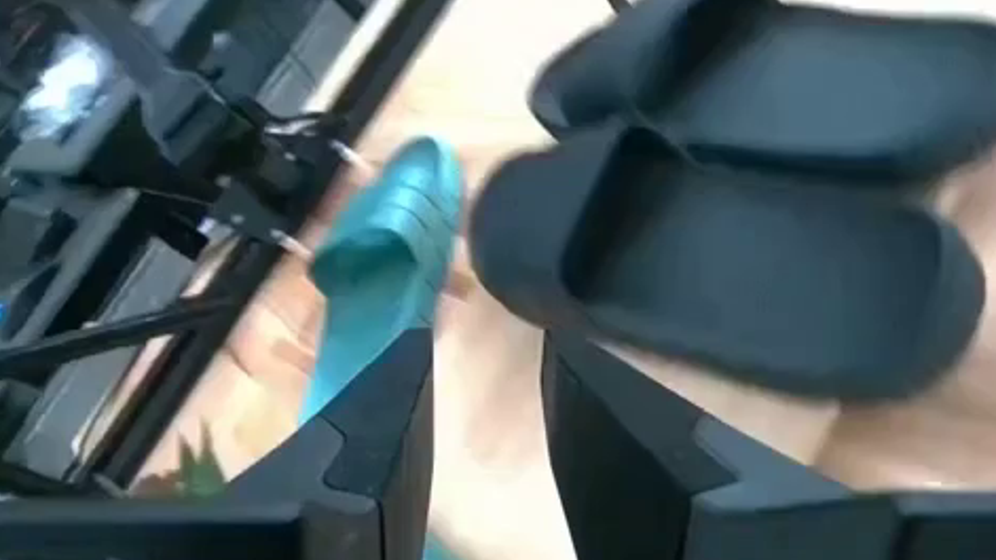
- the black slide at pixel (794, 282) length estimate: 22.0 centimeters
